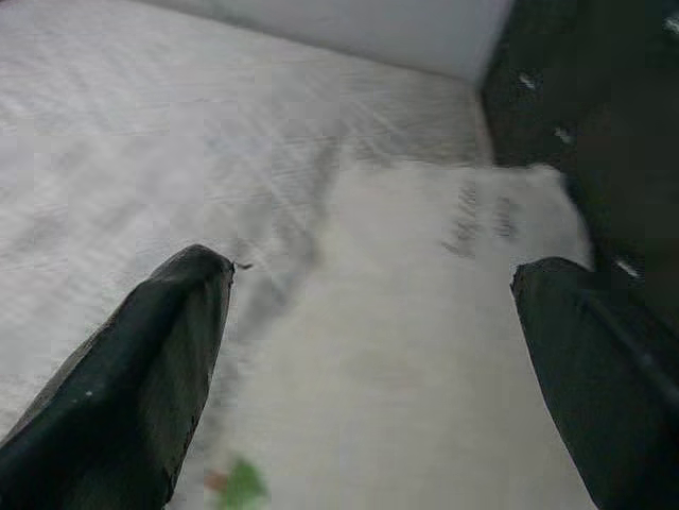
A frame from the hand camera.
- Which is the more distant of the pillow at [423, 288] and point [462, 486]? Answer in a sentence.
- Between the pillow at [423, 288] and point [462, 486], the one lying at greater depth is the pillow at [423, 288].
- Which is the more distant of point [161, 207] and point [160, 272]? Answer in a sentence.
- Between point [161, 207] and point [160, 272], the one lying at greater depth is point [161, 207].
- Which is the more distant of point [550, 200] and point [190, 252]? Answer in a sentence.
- Between point [550, 200] and point [190, 252], the one lying at greater depth is point [550, 200].
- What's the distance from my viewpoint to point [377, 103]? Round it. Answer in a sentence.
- Relative to the camera, point [377, 103] sits at a depth of 1.08 m.
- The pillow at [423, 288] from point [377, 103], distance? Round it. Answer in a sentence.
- The vector from the pillow at [423, 288] to point [377, 103] has a length of 0.80 m.
